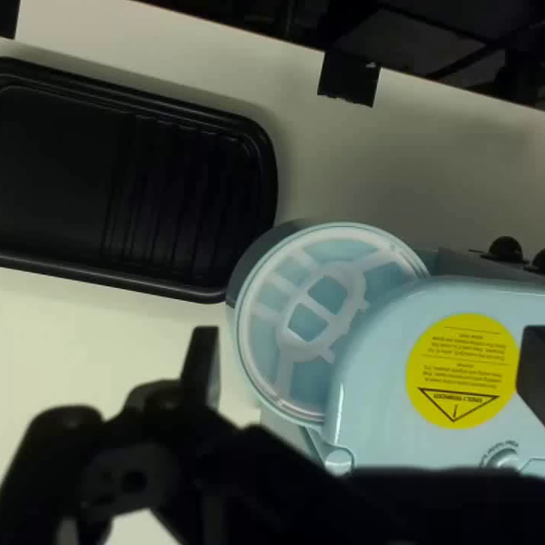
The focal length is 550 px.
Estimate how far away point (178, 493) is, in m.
0.12
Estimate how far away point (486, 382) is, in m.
0.30
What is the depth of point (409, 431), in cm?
30.4
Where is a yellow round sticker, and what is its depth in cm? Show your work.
Position in the image: (463, 360)
Edges: (455, 428), (468, 314)
Size in the image = sqrt((468 - 455)^2 + (428 - 314)^2) = 115 px
True size ≈ 6.5 cm
Depth = focal length * true size / size in the image = 550 * 6.5 / 115 = 31.1 cm
